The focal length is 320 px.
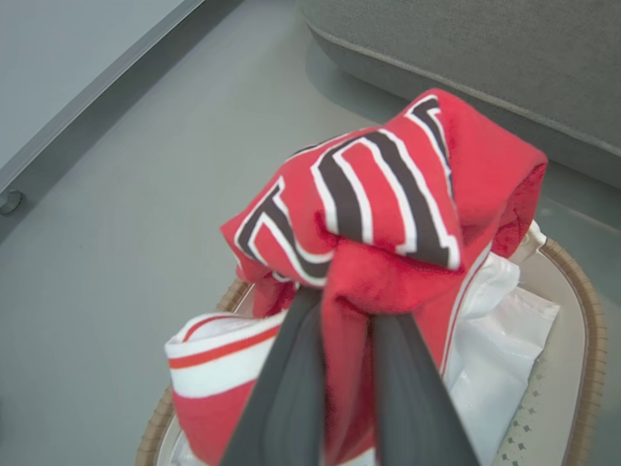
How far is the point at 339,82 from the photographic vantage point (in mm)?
485

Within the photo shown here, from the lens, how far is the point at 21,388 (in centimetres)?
37.8

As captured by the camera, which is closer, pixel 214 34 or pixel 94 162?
pixel 94 162

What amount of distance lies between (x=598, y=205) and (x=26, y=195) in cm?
78.9

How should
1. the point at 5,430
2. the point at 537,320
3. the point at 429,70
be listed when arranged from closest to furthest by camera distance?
the point at 537,320 < the point at 429,70 < the point at 5,430

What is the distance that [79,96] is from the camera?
16.23 inches

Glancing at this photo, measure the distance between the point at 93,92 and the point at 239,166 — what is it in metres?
0.21

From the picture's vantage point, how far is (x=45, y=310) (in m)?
0.41

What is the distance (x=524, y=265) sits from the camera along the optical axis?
233 millimetres

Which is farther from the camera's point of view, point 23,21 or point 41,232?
point 41,232

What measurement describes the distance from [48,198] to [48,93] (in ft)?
0.53

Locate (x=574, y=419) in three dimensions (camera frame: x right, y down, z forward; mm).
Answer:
(170, 122, 185)

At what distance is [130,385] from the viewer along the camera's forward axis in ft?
1.20

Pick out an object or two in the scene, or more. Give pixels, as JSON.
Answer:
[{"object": "red jersey", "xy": [378, 194]}]

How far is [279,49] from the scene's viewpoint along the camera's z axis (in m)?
0.53

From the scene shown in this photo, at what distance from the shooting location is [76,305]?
0.41 meters

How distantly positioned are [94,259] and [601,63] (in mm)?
574

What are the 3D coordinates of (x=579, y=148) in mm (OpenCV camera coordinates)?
(278, -87, 290)
